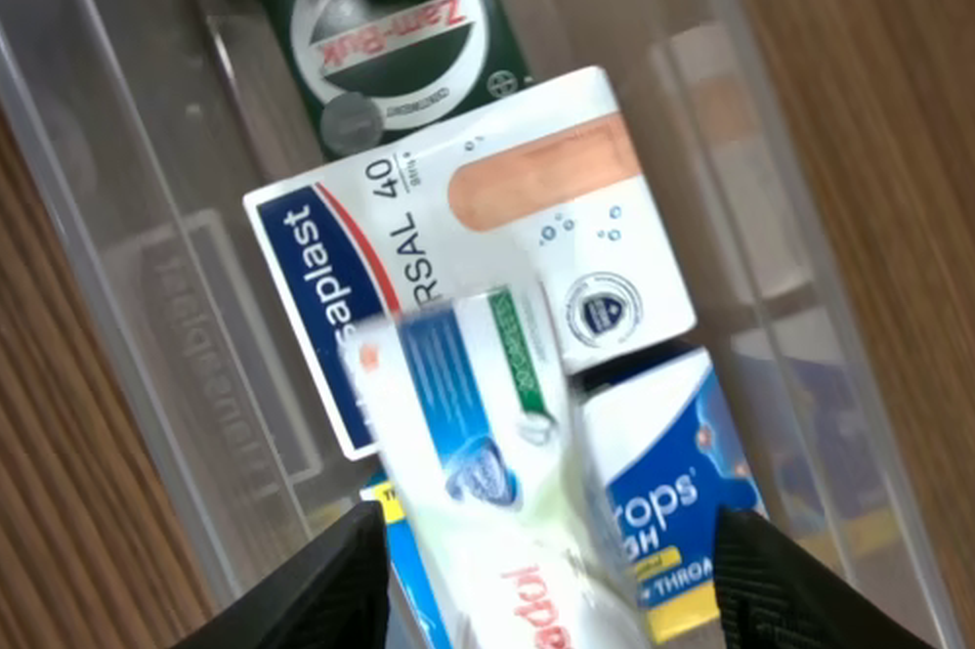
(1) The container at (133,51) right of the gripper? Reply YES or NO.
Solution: NO
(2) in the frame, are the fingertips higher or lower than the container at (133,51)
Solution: The fingertips are lower in the frame.
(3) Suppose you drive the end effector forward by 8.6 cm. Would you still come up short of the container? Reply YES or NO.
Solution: YES
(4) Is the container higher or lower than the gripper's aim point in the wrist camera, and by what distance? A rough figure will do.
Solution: Estimate: 6 cm up.
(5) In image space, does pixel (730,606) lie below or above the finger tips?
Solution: Pixel (730,606) appears below the finger tips in the image.
